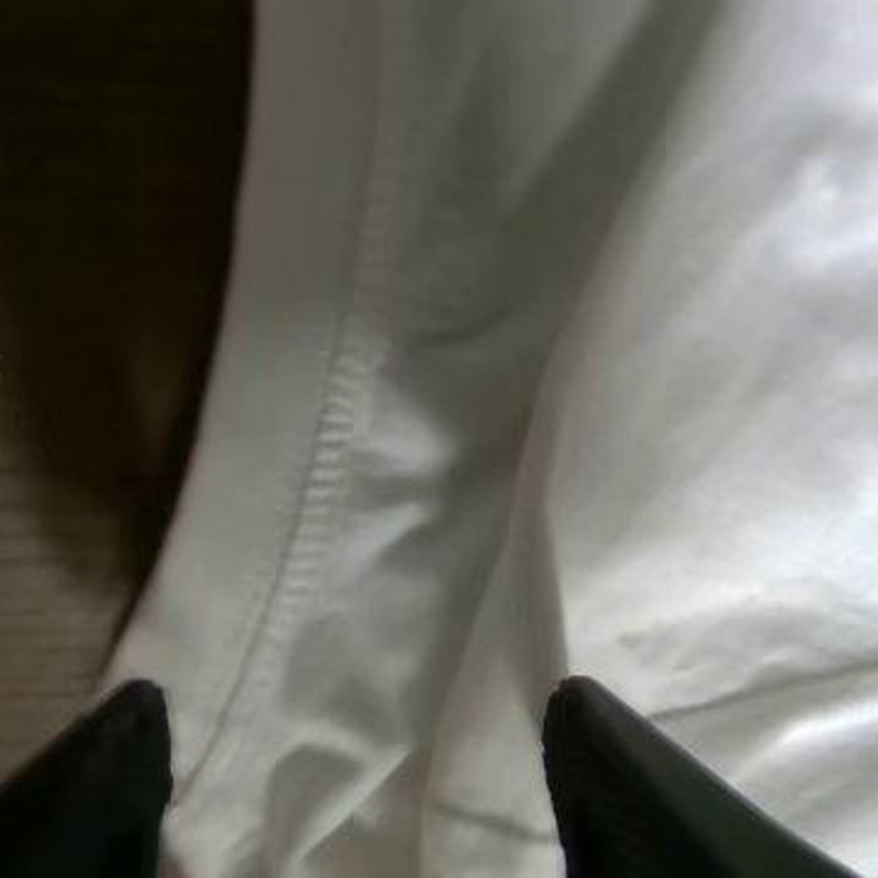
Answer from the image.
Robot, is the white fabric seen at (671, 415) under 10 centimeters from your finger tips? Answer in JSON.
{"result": true}
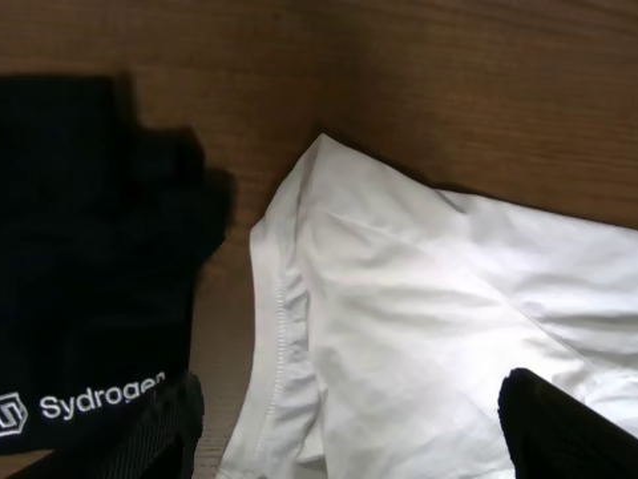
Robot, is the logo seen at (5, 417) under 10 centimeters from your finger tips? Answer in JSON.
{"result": false}
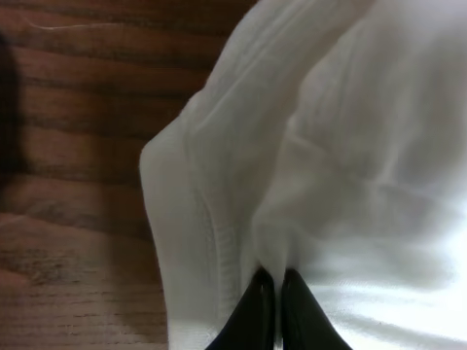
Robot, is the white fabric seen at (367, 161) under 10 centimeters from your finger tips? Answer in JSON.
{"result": true}
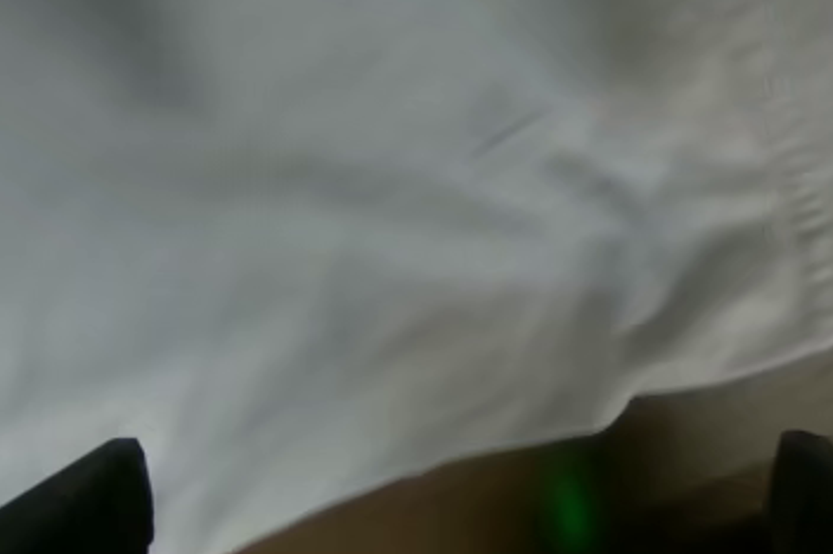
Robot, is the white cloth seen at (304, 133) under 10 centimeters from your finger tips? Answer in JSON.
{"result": true}
